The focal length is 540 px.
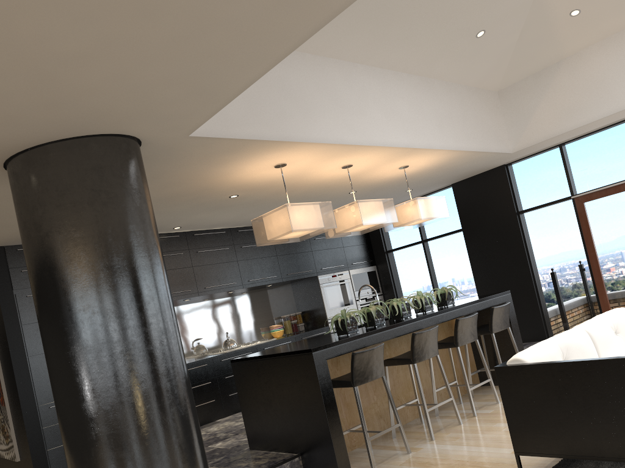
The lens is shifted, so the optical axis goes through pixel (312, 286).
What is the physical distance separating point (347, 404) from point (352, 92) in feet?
9.59

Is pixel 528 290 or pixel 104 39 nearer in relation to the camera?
pixel 104 39

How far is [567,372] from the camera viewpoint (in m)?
3.11

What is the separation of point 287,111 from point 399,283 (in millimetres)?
5344

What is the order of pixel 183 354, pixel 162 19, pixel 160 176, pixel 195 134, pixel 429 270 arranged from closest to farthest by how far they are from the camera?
pixel 162 19
pixel 183 354
pixel 195 134
pixel 160 176
pixel 429 270

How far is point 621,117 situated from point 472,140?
173cm

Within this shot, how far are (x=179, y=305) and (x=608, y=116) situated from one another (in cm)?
587

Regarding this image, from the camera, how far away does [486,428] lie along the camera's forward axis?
4751mm

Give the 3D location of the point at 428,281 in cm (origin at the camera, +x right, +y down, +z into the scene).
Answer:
(191, -6, 884)

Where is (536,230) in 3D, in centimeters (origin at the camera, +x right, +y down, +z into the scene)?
(307, -76, 741)

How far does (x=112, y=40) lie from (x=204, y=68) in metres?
0.55

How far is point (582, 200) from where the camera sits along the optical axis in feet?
22.4

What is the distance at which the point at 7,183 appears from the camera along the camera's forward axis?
3901 mm

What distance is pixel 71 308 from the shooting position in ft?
10.9

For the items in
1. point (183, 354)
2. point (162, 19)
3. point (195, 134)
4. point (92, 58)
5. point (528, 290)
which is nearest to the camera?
point (162, 19)

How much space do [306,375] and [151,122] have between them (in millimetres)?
2144

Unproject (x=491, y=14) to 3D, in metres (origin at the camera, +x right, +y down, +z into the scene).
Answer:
(1.76, -2.67, 5.29)

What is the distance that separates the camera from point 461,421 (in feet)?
16.5

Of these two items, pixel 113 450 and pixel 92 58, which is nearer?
pixel 92 58

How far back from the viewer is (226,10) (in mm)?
2374

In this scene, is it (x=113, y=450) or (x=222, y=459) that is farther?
(x=222, y=459)

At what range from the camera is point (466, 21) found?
5223 mm

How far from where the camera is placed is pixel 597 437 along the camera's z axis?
9.95 ft
